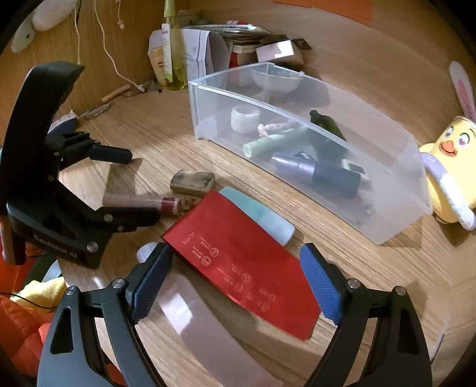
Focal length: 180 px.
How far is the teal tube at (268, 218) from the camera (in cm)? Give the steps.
Real size ≈ 6.8 cm
Edges: (231, 187), (291, 238)
Size in the image = √((291 - 231)² + (238 - 187)²) = 79 px
Depth = focal length · real size / size in the image = 180 · 6.8 / 79 = 15.5 cm
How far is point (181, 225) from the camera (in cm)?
12.3
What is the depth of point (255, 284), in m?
0.11
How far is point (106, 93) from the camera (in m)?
0.32
